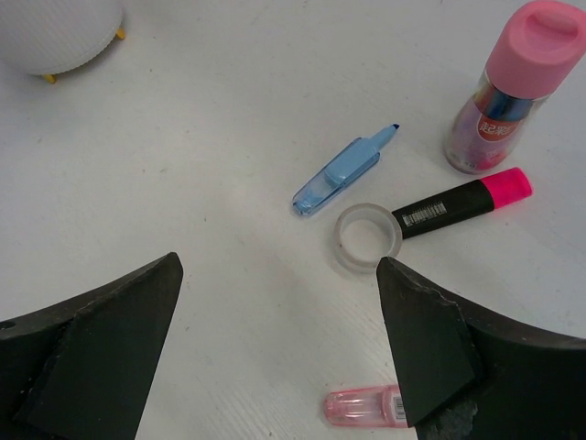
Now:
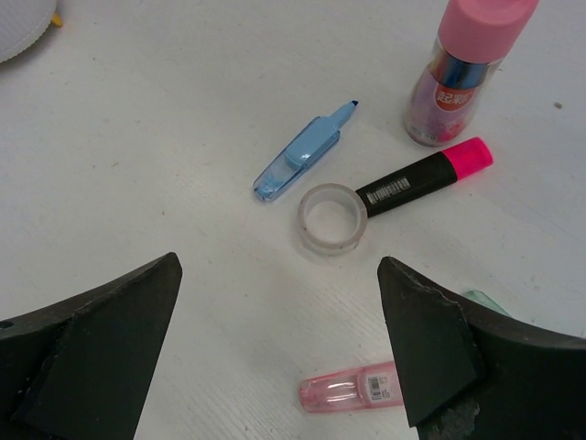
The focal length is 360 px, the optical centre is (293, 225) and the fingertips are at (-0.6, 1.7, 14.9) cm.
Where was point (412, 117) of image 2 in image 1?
[452, 144]
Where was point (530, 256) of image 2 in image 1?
[566, 290]
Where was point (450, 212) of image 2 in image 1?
[484, 240]
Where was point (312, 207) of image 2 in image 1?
[348, 225]
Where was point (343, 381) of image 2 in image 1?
[368, 398]
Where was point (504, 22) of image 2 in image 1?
[553, 62]
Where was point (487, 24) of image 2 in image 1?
[535, 62]
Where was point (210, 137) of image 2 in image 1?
[254, 150]
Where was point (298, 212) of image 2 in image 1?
[335, 228]
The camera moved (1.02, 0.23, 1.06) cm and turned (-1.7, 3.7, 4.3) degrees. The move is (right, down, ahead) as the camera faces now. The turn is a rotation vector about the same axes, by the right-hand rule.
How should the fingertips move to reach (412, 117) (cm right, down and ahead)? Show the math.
Match in image 1: (452, 144)
Lens distortion: small
Without the rotation = (452, 144) rotated by (1.7, -3.7, -4.3) degrees = (419, 124)
Parallax in x = 419 - 412 = 7 px, too small to triangulate
Estimated depth: about 27.5 cm
Right of the camera = (x - centre x) * depth / focal length = (412 - 293) * 27.5 / 360 = 9.1 cm
Down from the camera = (y - centre y) * depth / focal length = (117 - 225) * 27.5 / 360 = -8.2 cm
Offset = (right, down, depth) - fingertips = (9.1, -8.2, 27.5) - (-0.6, 1.7, 14.9) = (9.7, -9.9, 12.6) cm
Would the fingertips close on that exact spot? no
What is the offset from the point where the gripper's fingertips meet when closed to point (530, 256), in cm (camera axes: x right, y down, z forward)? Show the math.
Match in image 1: (566, 290)
Lens distortion: small
Without the rotation = (566, 290) rotated by (1.7, -3.7, -4.3) degrees = (534, 258)
Parallax in x = 534 - 530 = 4 px, too small to triangulate
Estimated depth: about 25.6 cm
Right of the camera: about 17.1 cm
Down from the camera: about 2.2 cm
Offset = (right, down, depth) - fingertips = (17.1, 2.2, 25.6) - (-0.6, 1.7, 14.9) = (17.7, 0.5, 10.7) cm
Would the fingertips close on that exact spot? no
